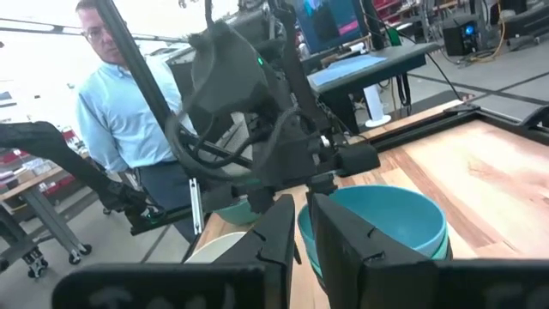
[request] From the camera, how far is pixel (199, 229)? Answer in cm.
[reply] 71 cm
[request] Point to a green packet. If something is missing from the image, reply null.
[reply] null
